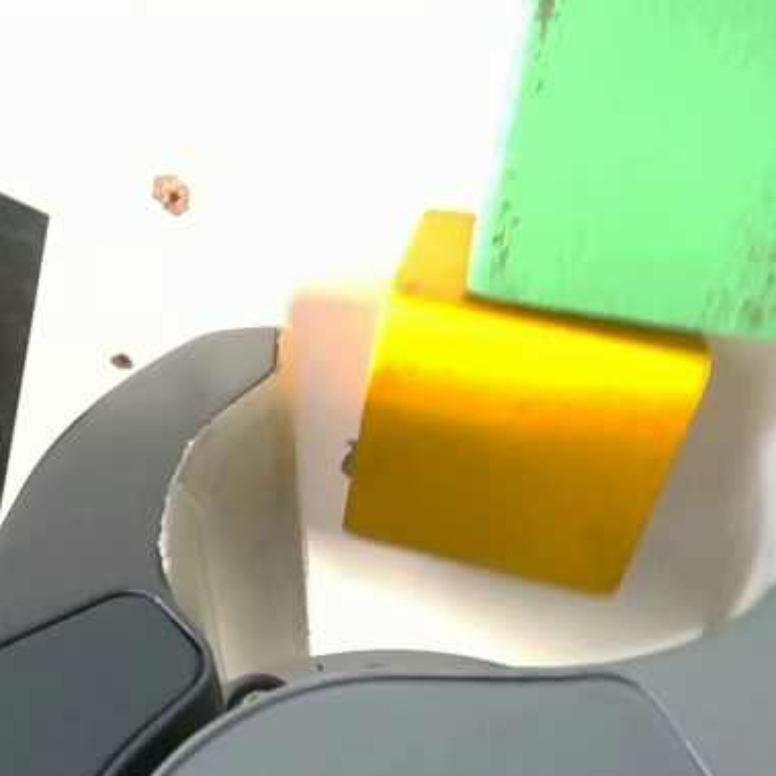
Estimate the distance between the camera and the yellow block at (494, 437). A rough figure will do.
11 cm
